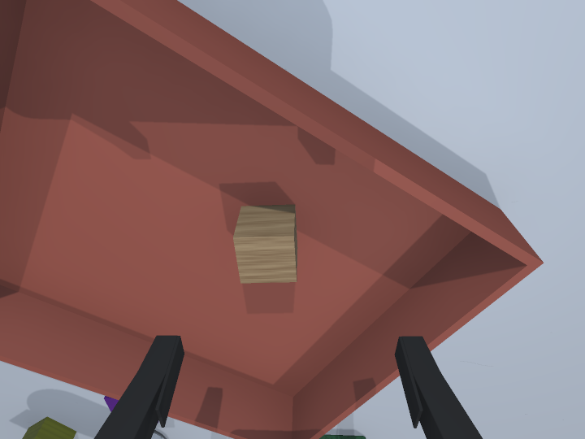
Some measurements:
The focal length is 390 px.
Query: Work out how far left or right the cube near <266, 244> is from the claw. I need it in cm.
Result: Left 1.1 cm.
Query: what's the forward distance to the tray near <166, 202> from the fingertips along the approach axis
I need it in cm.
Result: 8.6 cm.
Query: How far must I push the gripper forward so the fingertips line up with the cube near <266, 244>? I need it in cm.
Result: 5.5 cm.
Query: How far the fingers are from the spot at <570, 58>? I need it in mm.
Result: 169 mm.
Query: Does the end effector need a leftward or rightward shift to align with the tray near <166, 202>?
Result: Left.
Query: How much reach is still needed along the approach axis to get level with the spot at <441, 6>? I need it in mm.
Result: 86 mm.
